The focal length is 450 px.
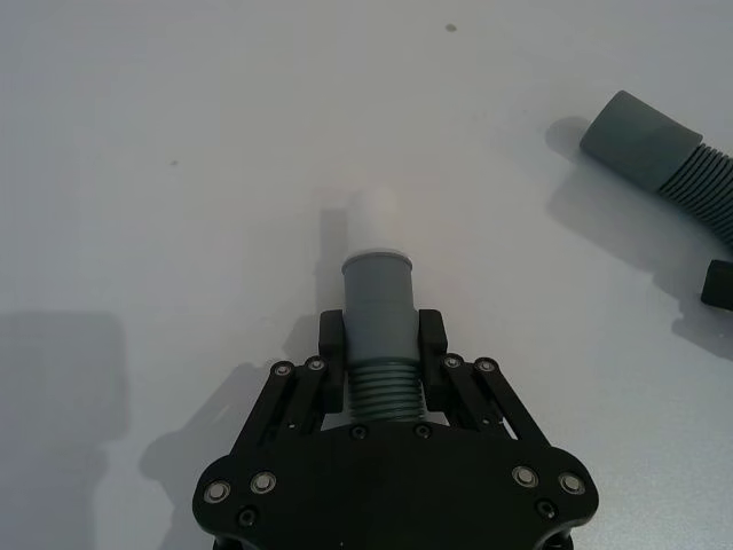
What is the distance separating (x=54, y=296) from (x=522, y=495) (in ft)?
0.481

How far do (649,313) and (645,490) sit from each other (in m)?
0.069

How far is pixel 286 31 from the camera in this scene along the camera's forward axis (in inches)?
7.93

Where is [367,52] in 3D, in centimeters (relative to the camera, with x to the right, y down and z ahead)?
(0.1, -10.3, 20.6)

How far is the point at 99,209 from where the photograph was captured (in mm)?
155

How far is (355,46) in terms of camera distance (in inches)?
8.11

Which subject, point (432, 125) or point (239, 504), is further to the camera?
point (432, 125)

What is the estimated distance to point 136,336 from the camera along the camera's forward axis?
5.62 inches

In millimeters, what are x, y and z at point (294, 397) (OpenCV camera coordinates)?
(-22, 37, 140)

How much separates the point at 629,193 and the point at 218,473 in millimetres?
201

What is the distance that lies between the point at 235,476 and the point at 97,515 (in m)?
0.052

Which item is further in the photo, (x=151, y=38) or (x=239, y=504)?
(x=151, y=38)

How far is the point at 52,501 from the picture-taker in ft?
0.402

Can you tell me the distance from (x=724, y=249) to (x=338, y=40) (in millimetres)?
199

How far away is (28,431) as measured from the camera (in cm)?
12.7

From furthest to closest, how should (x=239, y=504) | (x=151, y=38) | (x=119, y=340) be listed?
1. (x=151, y=38)
2. (x=119, y=340)
3. (x=239, y=504)

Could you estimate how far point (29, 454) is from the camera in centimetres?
12.6

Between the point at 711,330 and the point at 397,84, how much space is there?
0.558 feet

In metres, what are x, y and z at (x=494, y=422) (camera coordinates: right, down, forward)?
(0.037, 0.041, 0.128)

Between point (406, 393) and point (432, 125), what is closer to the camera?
point (406, 393)

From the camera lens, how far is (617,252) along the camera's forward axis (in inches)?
7.49

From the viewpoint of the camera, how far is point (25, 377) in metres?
0.132

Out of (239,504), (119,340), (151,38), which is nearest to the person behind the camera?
(239,504)
